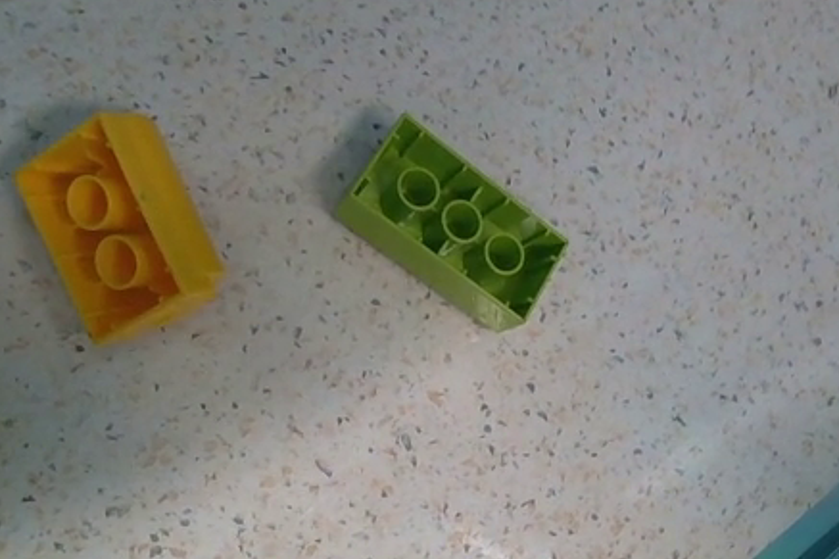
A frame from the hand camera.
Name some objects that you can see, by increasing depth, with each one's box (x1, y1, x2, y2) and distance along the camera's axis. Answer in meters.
- yellow toy brick: [15, 113, 225, 344]; 0.177 m
- green toy brick: [338, 115, 566, 330]; 0.217 m

